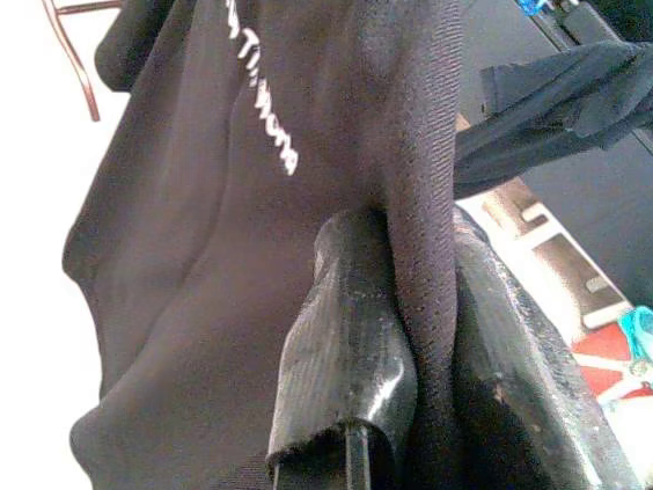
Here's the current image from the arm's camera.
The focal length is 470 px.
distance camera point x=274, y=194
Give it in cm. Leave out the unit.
13.6

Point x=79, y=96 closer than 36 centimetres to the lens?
no

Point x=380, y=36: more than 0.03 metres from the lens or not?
yes

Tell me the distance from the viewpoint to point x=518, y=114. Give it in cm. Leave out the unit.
86.3

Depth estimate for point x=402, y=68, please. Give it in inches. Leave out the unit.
2.7

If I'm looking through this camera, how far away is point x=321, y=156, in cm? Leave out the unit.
11.1

